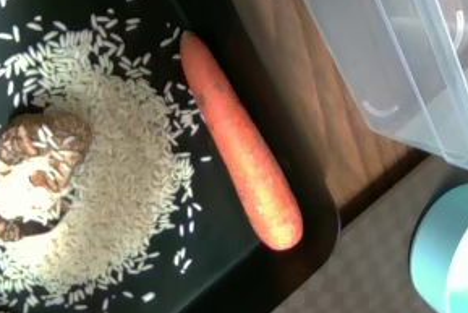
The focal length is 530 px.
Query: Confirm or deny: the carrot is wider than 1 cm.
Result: yes
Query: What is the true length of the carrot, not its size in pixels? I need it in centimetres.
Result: approx. 13.4 cm
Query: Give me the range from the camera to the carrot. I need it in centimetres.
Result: approx. 28.2 cm
